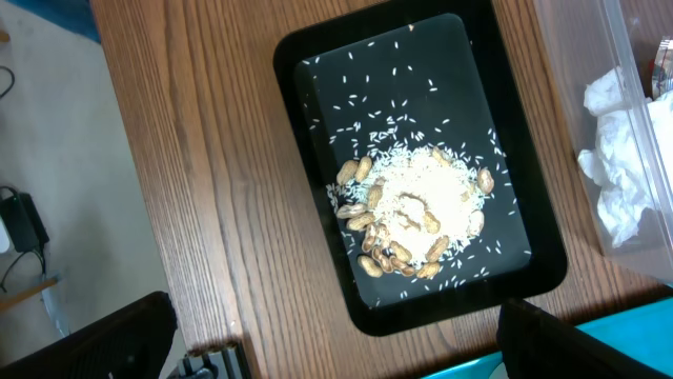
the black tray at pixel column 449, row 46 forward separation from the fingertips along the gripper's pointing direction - 27.2 centimeters
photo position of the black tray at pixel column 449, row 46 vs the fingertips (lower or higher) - Higher
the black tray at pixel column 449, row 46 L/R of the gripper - Right
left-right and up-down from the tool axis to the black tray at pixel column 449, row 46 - 10.4 centimeters right; 5.3 centimeters up
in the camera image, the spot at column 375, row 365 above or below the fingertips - Below
